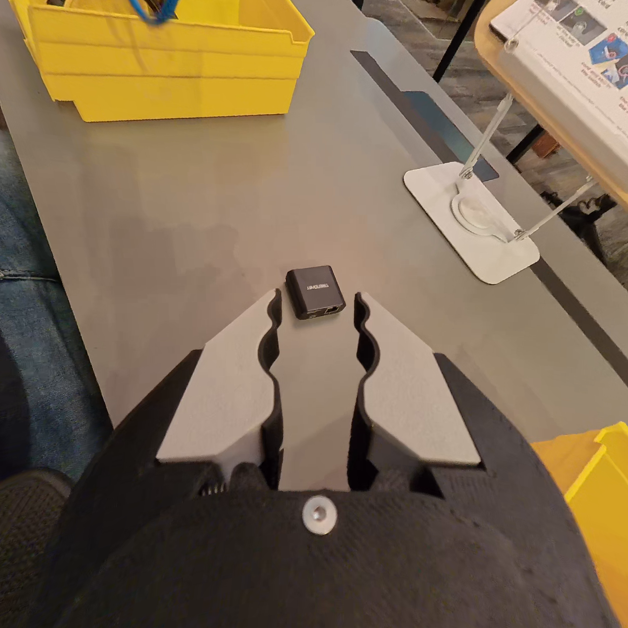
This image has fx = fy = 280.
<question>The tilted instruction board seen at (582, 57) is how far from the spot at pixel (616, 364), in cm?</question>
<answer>39.2 centimetres</answer>
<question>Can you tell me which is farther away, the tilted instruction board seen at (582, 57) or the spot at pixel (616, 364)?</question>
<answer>the spot at pixel (616, 364)</answer>
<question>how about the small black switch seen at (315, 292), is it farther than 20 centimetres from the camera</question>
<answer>yes</answer>
